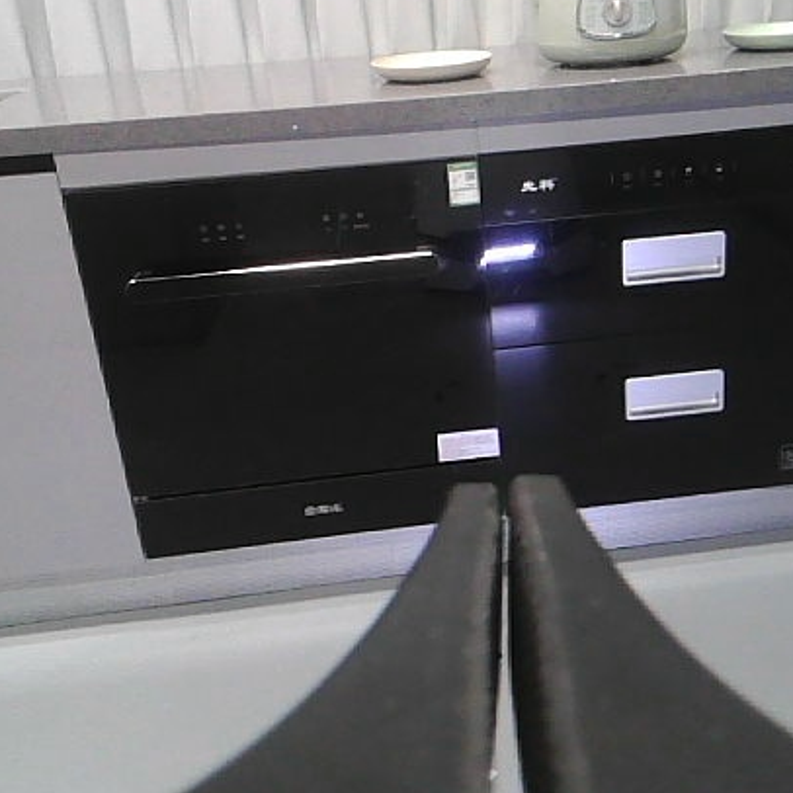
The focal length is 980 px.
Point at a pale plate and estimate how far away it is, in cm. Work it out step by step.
Pixel: (430, 65)
Opposite edges: (374, 70), (489, 63)
Apparent span = √((489 - 374)² + (70 - 63)²) = 115 px
Actual span ≈ 17.7 cm
Distance = focal length · actual span / apparent span = 980 · 17.7 / 115 = 150.8 cm
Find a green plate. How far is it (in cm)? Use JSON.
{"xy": [782, 34], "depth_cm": 164.6}
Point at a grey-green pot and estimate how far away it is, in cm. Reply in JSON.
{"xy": [610, 18], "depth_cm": 145.5}
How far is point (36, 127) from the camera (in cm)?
133.2
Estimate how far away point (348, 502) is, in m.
1.664
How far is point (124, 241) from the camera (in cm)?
145.6
